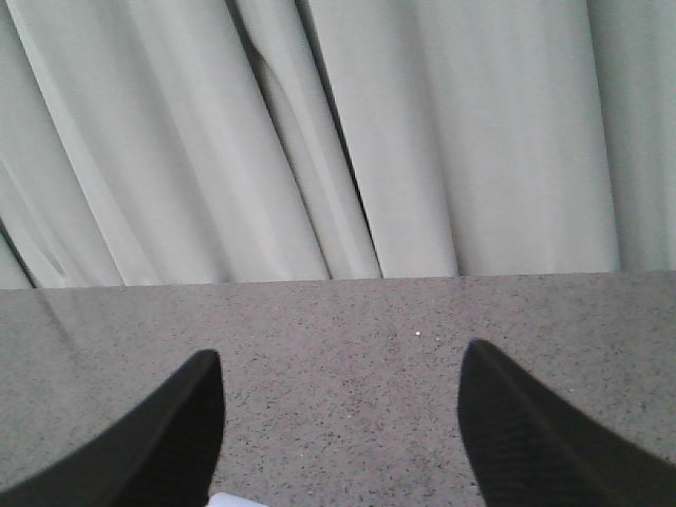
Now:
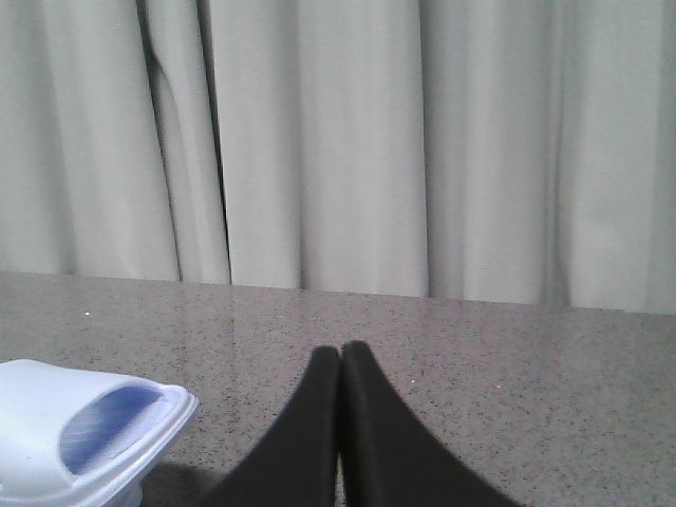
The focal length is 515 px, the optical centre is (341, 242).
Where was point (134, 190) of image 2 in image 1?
[266, 197]
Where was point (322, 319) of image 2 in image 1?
[496, 322]
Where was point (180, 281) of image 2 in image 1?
[330, 279]
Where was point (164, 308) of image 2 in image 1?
[322, 322]
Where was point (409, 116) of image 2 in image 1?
[574, 56]
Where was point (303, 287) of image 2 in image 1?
[462, 273]
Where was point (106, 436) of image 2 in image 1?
out of view
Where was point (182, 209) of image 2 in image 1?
[317, 207]
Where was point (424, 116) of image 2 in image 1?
[594, 49]
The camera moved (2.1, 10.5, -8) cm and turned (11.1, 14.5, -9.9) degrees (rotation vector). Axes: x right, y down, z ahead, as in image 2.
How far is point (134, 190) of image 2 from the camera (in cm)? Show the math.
Same point in image 1: (266, 197)
Lens distortion: small
Without the rotation = (266, 197) rotated by (-11.1, -14.5, 9.9) degrees = (126, 272)
Disparity in y = 272 - 190 = 82 px
Pixels from centre = 272 - 242 = 30 px
Depth = (focal length * move down - pixels from centre * move ahead) / disparity = (515 * 10.5 - 30 * (-8)) / 82 = (5407.5 - (-240)) / 82 = 5647.5 / 82 = 68.9 cm
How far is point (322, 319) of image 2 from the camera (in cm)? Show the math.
Same point in image 1: (496, 322)
Lens distortion: small
Without the rotation = (496, 322) rotated by (-11.1, -14.5, 9.9) degrees = (341, 438)
Disparity in y = 438 - 319 = 119 px
Pixels from centre = 438 - 242 = 196 px
Depth = (focal length * move down - pixels from centre * move ahead) / disparity = (515 * 10.5 - 196 * (-8)) / 119 = (5407.5 - (-1568)) / 119 = 6975.5 / 119 = 58.6 cm
